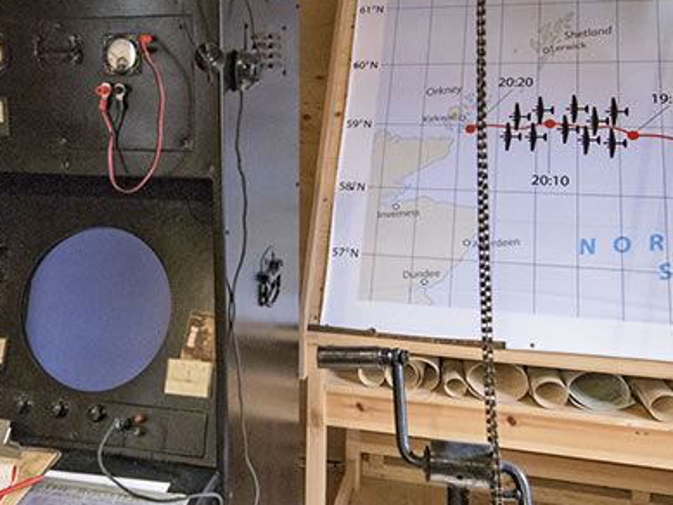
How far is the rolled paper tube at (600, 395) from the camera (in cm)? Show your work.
Edges: (567, 391), (631, 396)
Physical span ≈ 15.0 cm
Span in the image = √((631 - 567)² + (396 - 391)²) = 64 px
Focal length ≈ 980 px
Distance = focal length · physical span / span in the image = 980 · 15.0 / 64 = 229.7 cm
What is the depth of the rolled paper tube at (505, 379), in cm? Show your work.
Edges: (464, 380), (528, 384)
Physical span ≈ 15.4 cm
Span in the image = √((528 - 464)² + (384 - 380)²) = 64 px
Distance = focal length · physical span / span in the image = 980 · 15.4 / 64 = 235.8 cm
